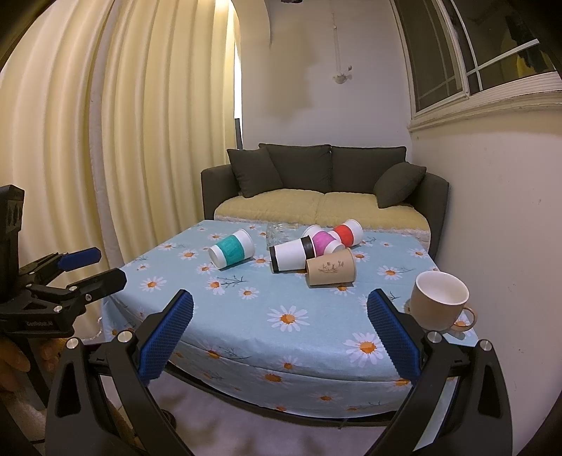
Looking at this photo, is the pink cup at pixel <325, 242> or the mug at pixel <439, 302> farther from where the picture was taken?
pink cup
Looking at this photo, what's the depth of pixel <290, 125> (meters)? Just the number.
1.563
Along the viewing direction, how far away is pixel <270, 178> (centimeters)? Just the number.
139.0
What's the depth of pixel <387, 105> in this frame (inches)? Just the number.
49.6
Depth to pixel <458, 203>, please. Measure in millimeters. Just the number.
702
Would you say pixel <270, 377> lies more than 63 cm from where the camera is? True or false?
False.
